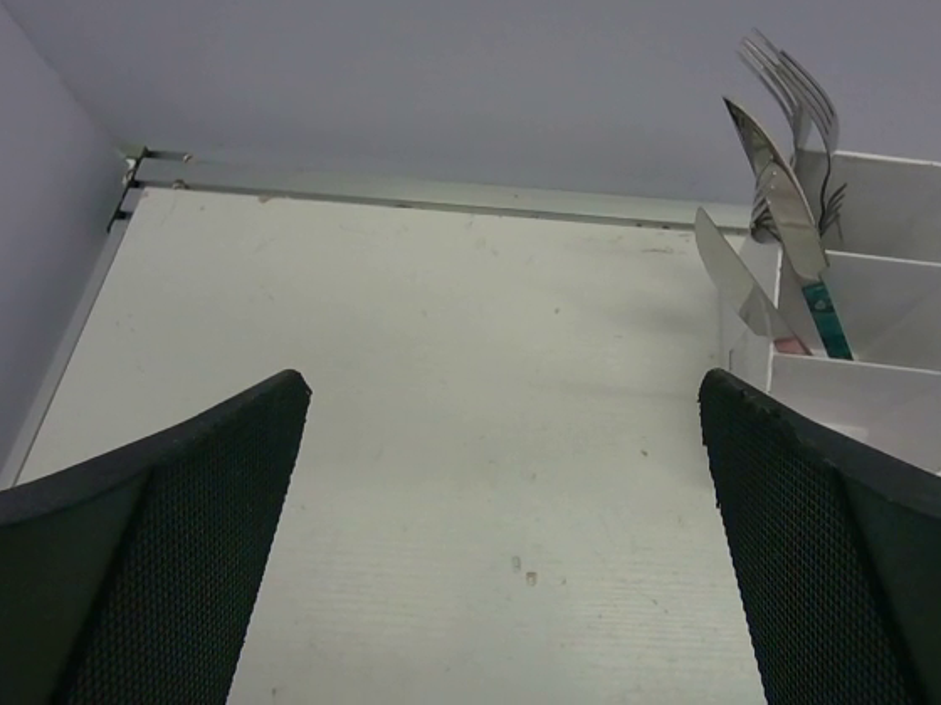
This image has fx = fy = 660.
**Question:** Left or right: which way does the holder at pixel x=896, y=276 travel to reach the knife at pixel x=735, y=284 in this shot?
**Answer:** left

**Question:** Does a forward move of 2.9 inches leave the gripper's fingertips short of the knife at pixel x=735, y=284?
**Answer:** yes

